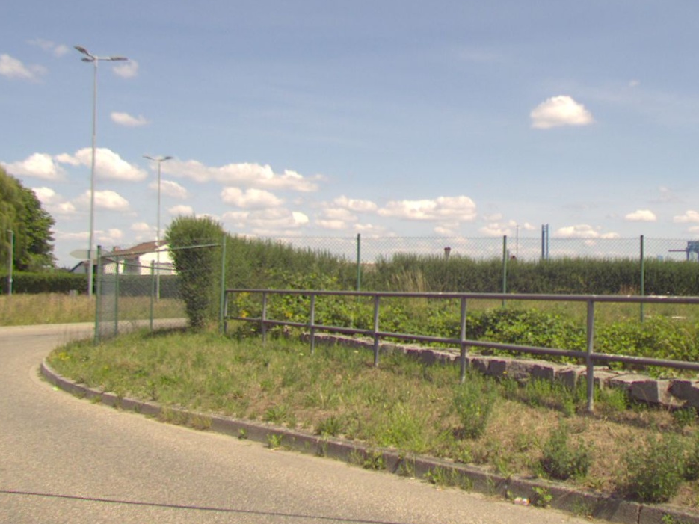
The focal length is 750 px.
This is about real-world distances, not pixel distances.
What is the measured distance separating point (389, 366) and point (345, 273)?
738 inches

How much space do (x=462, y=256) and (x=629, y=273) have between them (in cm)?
746

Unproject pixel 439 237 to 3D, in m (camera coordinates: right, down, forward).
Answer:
(1.83, -0.48, 14.81)

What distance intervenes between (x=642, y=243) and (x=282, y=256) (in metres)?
13.0

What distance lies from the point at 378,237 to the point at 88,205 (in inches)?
762

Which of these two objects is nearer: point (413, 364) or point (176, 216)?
point (413, 364)

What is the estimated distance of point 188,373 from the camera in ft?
35.1

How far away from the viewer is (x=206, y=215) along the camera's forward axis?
16787mm

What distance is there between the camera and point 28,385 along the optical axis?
37.0 ft

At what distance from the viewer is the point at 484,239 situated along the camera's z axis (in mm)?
14715

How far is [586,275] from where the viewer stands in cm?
3198

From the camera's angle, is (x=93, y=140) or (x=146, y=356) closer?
(x=146, y=356)

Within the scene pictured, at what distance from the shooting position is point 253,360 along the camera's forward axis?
443 inches

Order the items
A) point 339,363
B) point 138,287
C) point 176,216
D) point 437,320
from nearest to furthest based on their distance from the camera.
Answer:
point 339,363
point 437,320
point 176,216
point 138,287

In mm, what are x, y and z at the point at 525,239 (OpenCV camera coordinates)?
(3567, -444, 14742)

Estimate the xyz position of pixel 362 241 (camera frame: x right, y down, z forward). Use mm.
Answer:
(294, -393, 15068)

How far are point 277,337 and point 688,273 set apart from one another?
23.3 metres

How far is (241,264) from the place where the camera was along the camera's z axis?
2180 centimetres

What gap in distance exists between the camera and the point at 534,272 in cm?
3200

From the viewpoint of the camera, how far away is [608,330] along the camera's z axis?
13349 millimetres

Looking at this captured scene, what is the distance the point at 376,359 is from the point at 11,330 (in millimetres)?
18619

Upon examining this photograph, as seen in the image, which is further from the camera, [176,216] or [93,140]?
[93,140]

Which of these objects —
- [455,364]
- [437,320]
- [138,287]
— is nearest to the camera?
[455,364]
